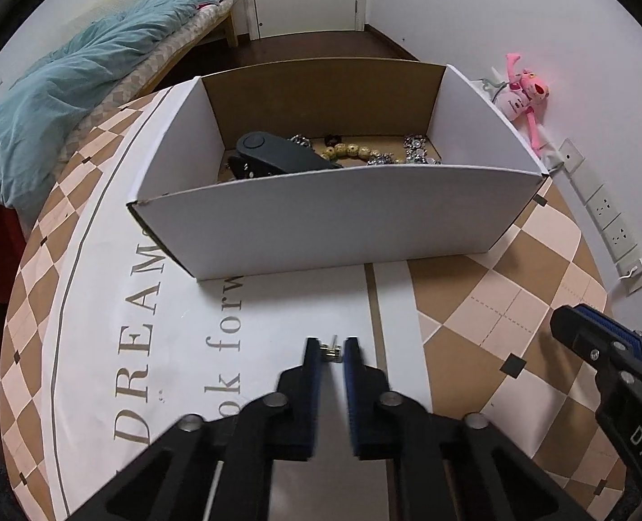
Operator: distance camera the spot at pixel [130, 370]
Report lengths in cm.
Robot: 12.2 cm.
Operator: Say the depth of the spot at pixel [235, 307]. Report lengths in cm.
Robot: 14.1 cm.
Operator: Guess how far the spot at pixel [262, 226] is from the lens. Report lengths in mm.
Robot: 110 mm.
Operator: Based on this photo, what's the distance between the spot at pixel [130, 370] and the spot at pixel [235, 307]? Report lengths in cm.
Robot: 7.7 cm.
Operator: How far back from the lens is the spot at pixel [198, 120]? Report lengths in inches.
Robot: 5.8 in.
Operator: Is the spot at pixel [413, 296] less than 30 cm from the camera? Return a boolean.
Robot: True
